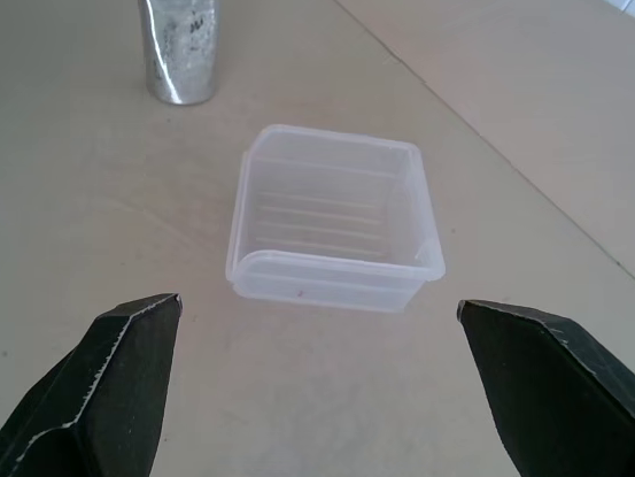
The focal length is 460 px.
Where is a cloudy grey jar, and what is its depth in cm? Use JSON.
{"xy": [179, 20], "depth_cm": 29.6}
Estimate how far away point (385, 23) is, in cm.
48.7
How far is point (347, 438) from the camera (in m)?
0.215
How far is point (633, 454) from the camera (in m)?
0.060
